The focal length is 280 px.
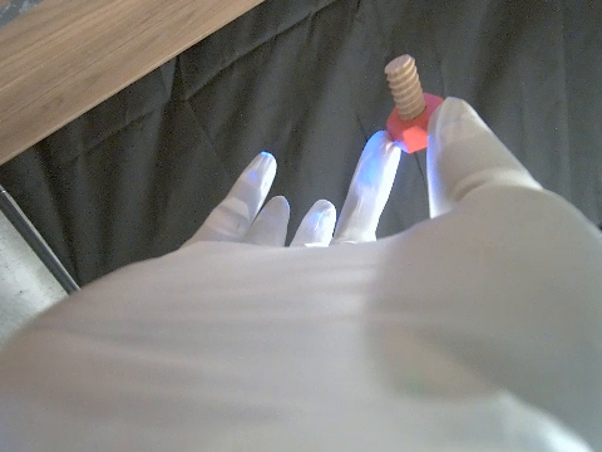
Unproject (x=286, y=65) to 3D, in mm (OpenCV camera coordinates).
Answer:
(-27, -280, 543)

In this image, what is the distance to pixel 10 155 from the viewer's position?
495mm

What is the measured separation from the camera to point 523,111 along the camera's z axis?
2.099 ft

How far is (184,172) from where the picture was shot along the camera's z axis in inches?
22.11

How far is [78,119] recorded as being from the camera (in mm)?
516

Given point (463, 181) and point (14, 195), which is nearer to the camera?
point (463, 181)

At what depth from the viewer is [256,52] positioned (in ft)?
1.737

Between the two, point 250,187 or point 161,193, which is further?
point 161,193

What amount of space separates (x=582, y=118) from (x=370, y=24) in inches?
22.54

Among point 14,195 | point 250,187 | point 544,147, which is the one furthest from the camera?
point 544,147

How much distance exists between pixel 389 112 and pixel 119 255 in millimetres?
624

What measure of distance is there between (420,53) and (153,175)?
0.578 m

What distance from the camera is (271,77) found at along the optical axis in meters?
0.544

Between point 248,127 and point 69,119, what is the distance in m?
0.303

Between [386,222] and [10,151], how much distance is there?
71.4 centimetres

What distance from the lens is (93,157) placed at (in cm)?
53.4

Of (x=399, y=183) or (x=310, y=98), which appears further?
(x=399, y=183)

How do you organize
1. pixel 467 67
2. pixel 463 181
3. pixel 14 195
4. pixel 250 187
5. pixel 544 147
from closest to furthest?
pixel 463 181 < pixel 250 187 < pixel 14 195 < pixel 467 67 < pixel 544 147

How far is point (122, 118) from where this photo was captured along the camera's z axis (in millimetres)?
525

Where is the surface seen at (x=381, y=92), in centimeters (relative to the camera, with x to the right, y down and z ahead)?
(16.7, -25.3, 58.1)

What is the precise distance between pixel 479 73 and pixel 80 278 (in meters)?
0.929

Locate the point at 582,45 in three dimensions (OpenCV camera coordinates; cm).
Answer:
(63.1, -37.2, 62.4)

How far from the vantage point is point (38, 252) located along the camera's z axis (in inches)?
22.43
